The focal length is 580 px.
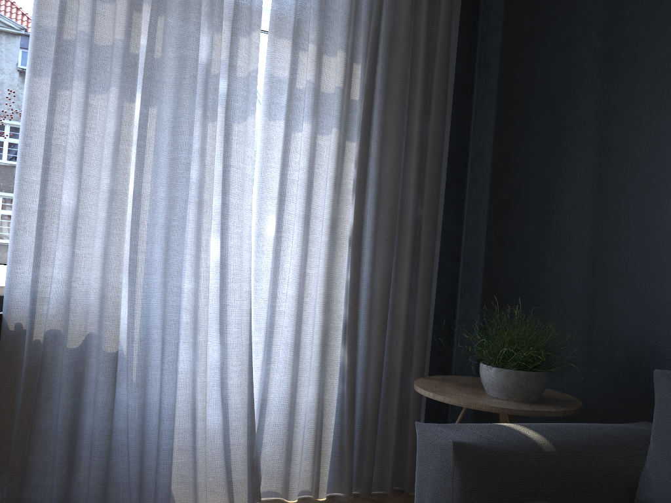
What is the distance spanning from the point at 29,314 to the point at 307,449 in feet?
4.13

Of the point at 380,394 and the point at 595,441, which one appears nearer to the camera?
the point at 595,441

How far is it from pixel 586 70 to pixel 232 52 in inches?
56.8

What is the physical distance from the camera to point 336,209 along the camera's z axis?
2570mm

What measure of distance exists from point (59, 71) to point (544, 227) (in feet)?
6.65

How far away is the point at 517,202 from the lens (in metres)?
2.69

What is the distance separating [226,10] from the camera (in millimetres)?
2419

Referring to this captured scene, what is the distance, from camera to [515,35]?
281 cm

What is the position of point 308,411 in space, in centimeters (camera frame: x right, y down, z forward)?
(-12, 66, 256)

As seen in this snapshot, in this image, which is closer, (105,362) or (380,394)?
(105,362)

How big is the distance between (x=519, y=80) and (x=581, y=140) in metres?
0.55

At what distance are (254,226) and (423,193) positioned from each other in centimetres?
84

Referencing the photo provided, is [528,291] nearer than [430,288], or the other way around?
[528,291]

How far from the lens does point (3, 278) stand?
243cm

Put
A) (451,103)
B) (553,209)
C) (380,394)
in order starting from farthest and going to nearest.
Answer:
(451,103) → (380,394) → (553,209)

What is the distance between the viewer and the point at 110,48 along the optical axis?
221 centimetres

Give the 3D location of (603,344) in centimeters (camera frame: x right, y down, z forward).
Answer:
(100, 31, 217)

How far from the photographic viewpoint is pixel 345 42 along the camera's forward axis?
2612mm

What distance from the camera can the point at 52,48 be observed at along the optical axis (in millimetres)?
2155

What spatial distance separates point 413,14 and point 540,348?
1676 millimetres

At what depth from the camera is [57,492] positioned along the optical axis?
213cm

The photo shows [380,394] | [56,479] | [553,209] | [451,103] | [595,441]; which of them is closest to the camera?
[595,441]

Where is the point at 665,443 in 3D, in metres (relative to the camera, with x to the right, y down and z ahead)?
(0.85, 0.47, 1.50)
